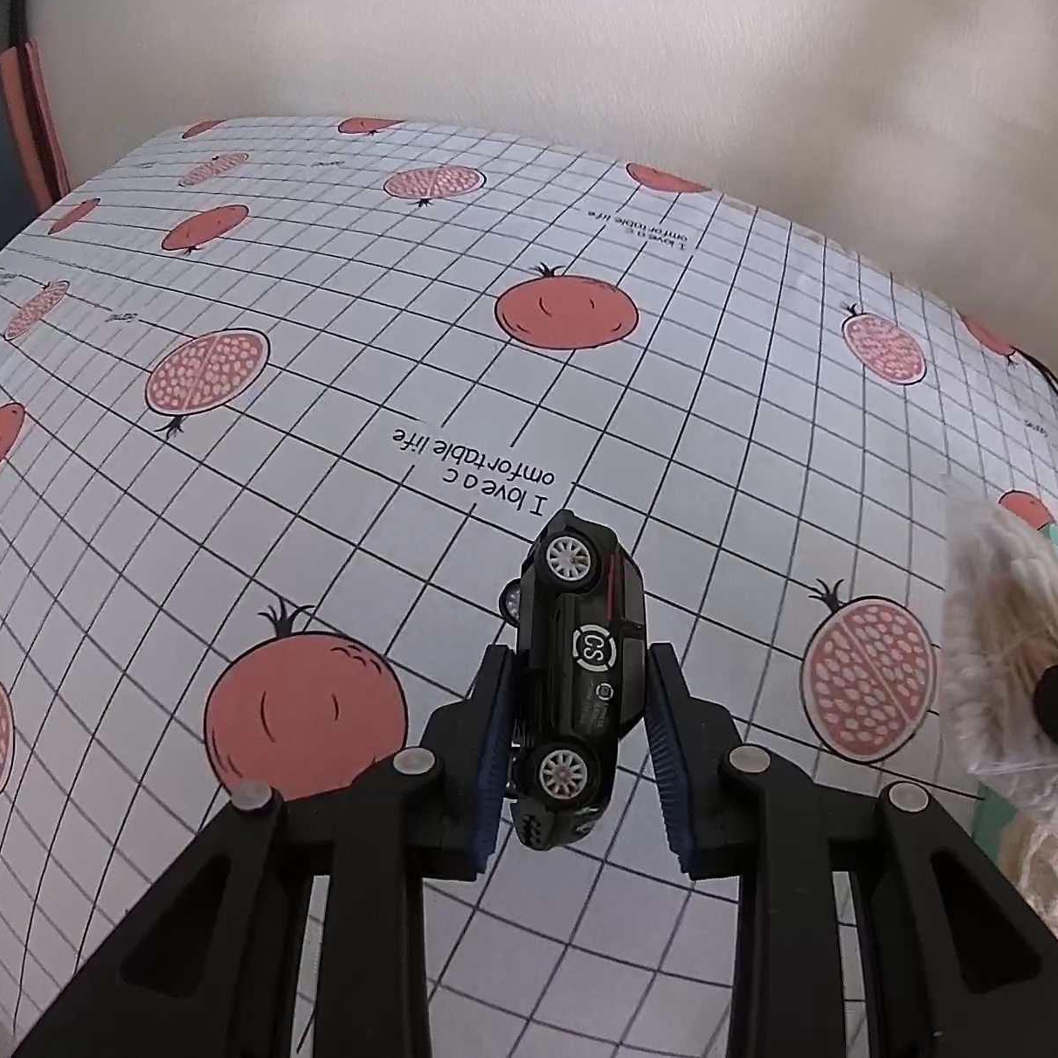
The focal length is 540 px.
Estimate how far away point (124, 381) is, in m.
0.204
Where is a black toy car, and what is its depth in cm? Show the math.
Location: (577, 674)
Endpoints: (519, 681), (646, 675)
Size in the image = √((646 − 519)² + (681 − 675)²) = 127 px
Real size ≈ 2.6 cm
Depth = focal length × real size ÷ size in the image = 540 × 2.6 ÷ 127 = 11.1 cm
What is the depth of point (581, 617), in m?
0.107
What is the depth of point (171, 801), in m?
0.122
